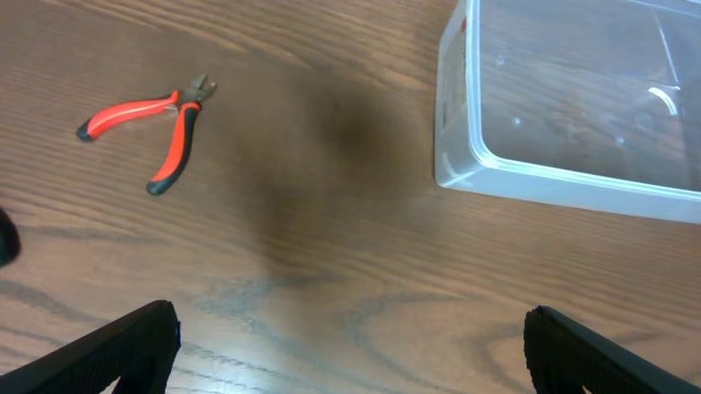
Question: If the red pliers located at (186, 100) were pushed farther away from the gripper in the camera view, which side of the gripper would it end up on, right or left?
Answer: Left.

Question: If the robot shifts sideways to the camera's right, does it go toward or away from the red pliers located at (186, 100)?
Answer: Away from.

